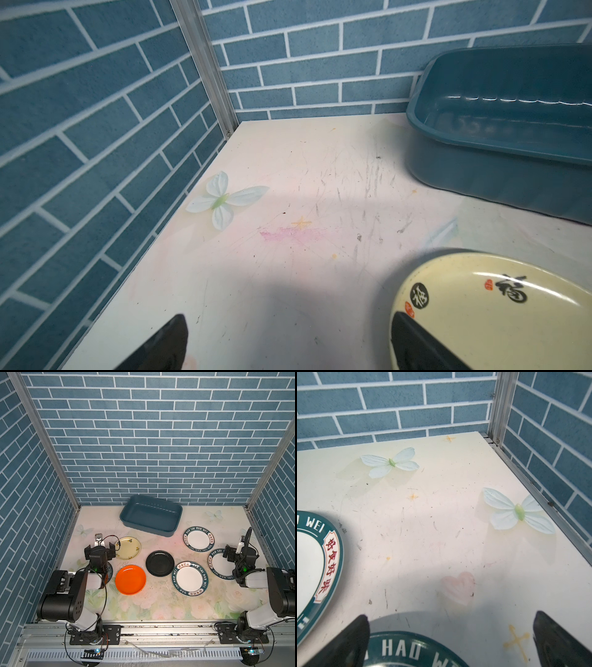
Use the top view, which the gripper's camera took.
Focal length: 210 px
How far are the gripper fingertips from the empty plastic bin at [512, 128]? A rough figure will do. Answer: Estimated at 37 cm.
